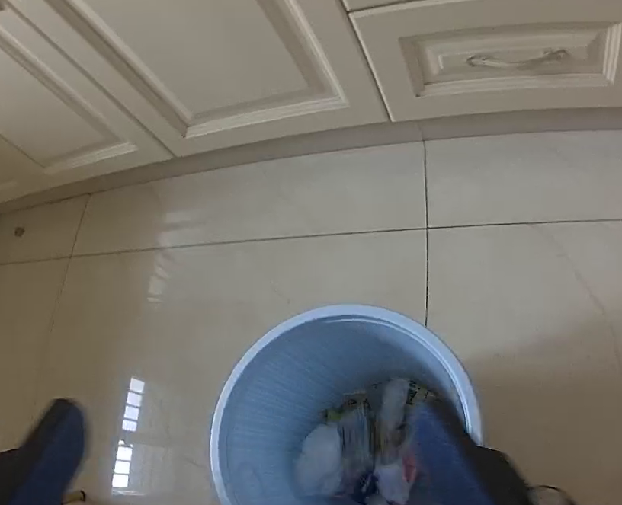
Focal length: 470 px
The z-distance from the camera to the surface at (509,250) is 658 millimetres.
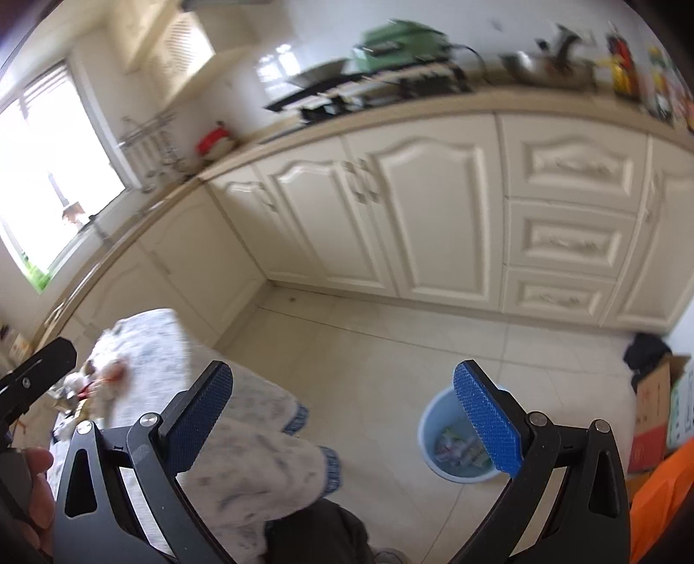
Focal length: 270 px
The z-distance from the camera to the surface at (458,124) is 482 millimetres.
